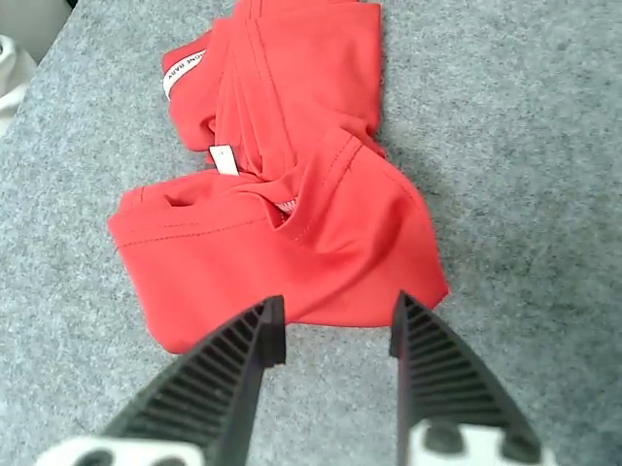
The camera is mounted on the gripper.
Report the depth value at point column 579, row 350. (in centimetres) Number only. 20.9
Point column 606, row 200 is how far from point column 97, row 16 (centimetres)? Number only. 33.8
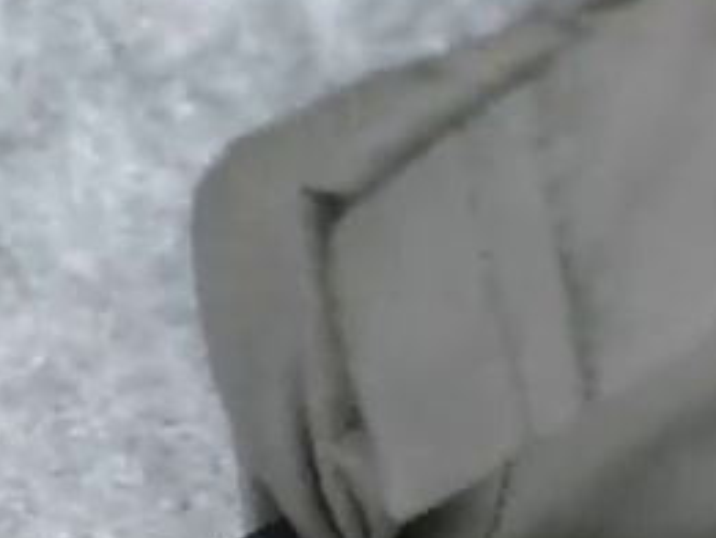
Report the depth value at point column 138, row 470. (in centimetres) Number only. 11.9
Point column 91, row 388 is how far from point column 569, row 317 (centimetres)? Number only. 4.6
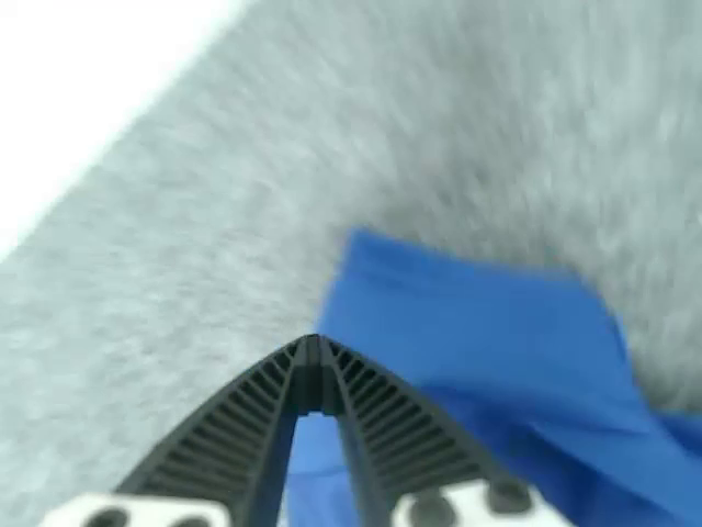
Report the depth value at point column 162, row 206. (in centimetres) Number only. 24.1
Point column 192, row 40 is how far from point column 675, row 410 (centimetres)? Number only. 26.0
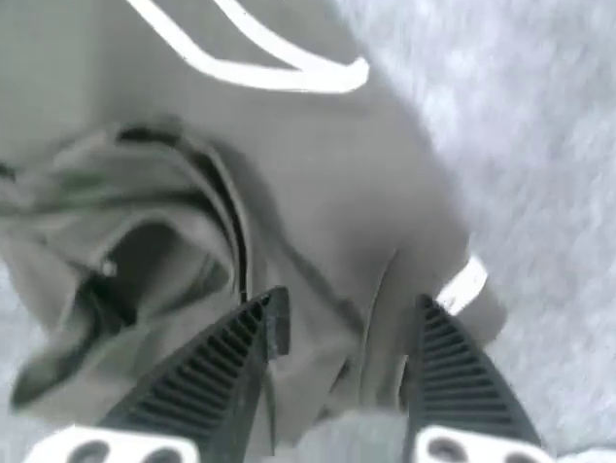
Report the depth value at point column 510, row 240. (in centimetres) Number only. 18.0
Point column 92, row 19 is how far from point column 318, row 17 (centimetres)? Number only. 7.2
